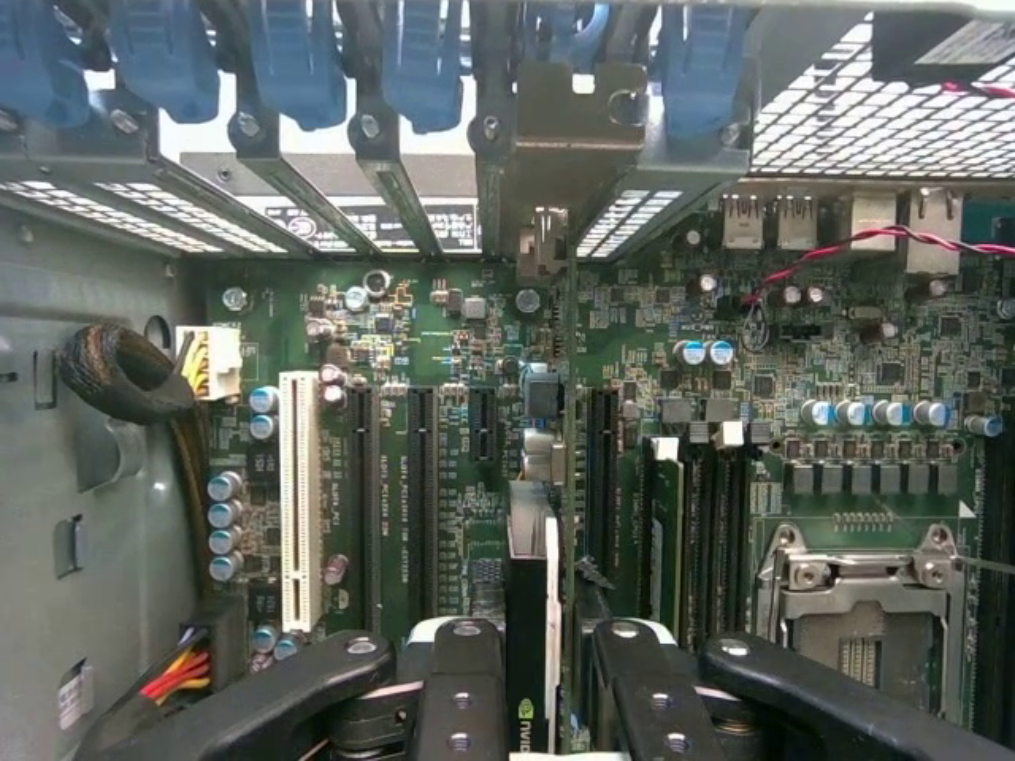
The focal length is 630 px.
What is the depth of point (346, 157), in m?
0.111
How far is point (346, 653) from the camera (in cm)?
9.7
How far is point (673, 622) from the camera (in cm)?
21.4
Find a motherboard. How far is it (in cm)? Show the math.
Position in the image: (773, 444)
Opposite edges: (213, 411), (983, 470)
Size in the image = √((983 - 213)² + (470 - 411)²) = 772 px
Physical size ≈ 27.3 cm
Depth = focal length × physical size / size in the image = 630 × 27.3 / 772 = 22.3 cm
